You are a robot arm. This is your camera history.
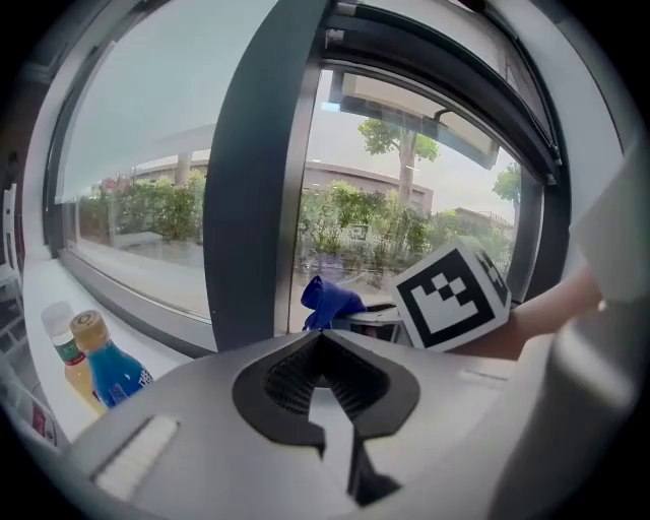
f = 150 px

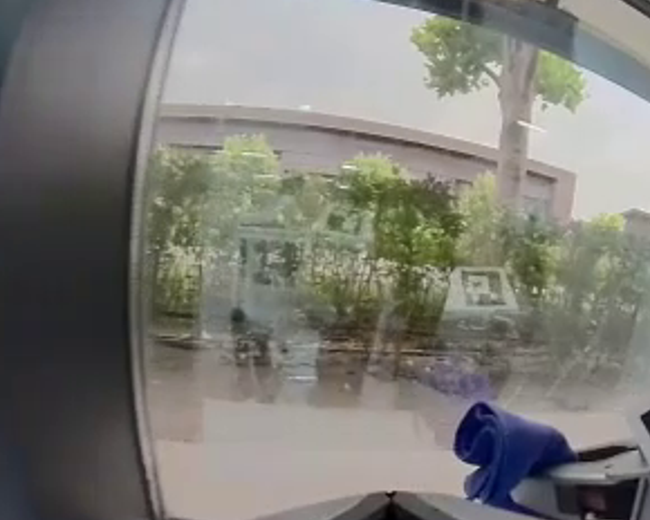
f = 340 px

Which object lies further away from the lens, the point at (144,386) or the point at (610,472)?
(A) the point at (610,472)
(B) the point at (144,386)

(B) the point at (144,386)

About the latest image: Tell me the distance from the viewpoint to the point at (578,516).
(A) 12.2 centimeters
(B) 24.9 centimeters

(A) 12.2 centimeters

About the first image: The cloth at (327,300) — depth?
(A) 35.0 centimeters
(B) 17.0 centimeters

(B) 17.0 centimeters

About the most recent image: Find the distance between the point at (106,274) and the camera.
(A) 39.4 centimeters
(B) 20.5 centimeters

(B) 20.5 centimeters

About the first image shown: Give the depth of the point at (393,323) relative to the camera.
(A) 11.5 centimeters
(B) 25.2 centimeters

(A) 11.5 centimeters

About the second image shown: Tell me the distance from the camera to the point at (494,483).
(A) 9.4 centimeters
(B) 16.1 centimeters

(B) 16.1 centimeters

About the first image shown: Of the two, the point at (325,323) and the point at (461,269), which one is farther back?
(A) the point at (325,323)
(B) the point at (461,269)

(A) the point at (325,323)

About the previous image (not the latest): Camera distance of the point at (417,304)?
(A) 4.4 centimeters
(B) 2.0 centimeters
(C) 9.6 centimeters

(C) 9.6 centimeters

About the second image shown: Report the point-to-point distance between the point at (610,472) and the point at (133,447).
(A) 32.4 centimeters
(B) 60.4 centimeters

(A) 32.4 centimeters

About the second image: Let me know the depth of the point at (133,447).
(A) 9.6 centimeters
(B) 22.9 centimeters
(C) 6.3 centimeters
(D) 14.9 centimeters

(B) 22.9 centimeters

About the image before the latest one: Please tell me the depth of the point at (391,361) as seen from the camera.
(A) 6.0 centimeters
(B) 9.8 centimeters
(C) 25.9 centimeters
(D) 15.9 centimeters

(A) 6.0 centimeters

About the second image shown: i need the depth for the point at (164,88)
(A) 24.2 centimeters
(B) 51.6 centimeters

(A) 24.2 centimeters

